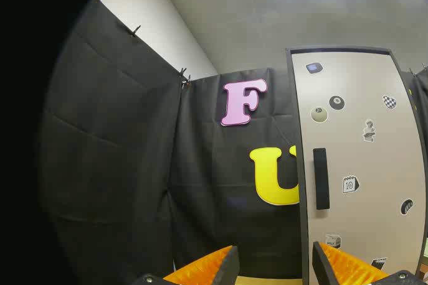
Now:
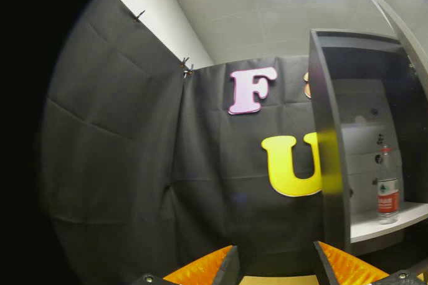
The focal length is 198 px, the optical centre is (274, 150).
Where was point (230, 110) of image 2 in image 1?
[222, 122]
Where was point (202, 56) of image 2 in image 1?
[203, 64]
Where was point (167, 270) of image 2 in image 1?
[166, 270]
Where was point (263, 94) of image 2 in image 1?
[253, 106]
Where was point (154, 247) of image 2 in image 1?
[152, 247]
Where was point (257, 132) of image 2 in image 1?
[247, 143]
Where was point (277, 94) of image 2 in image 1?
[266, 106]
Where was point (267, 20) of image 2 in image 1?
[266, 26]
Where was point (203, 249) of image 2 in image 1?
[196, 250]
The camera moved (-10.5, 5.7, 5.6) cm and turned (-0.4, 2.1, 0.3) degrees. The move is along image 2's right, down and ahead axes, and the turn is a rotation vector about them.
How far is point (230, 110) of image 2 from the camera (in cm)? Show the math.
Match in image 1: (222, 122)
Lens distortion: too large to triangulate
Depth by eye: about 108.0 cm
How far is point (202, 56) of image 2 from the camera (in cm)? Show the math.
Match in image 1: (203, 64)
Lens distortion: too large to triangulate
Depth by eye: about 246.9 cm
